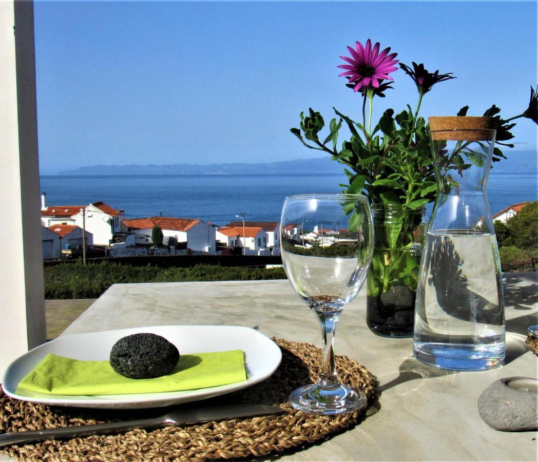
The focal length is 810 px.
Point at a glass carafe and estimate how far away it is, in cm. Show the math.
Location: (460, 254)
Edges: (458, 368), (462, 116)
Size in pixels = sqrt((462 - 458)^2 + (368 - 116)^2) = 252 px
Physical size: about 26.0 cm
Distance = focal length * physical size / size in pixels = 810 * 26.0 / 252 = 83.6 cm
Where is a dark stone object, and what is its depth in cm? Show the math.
Location: (143, 356)
Edges: (110, 357), (178, 355)
Size in pixels = sqrt((178 - 110)^2 + (357 - 355)^2) = 68 px
Physical size: about 6.2 cm
Distance = focal length * physical size / size in pixels = 810 * 6.2 / 68 = 73.9 cm
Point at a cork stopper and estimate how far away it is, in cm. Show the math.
Location: (462, 128)
Edges: (429, 127), (495, 129)
Size in pixels = sqrt((495 - 429)^2 + (129 - 127)^2) = 66 px
Physical size: about 6.6 cm
Distance = focal length * physical size / size in pixels = 810 * 6.6 / 66 = 81.0 cm
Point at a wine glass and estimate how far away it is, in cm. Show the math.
Location: (327, 280)
Edges: (325, 194), (328, 414)
Size in pixels = sqrt((328 - 325)^2 + (414 - 194)^2) = 220 px
Physical size: about 19.3 cm
Distance = focal length * physical size / size in pixels = 810 * 19.3 / 220 = 71.1 cm
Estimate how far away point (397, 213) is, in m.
0.924
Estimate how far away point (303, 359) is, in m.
0.845
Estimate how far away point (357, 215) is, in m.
0.706
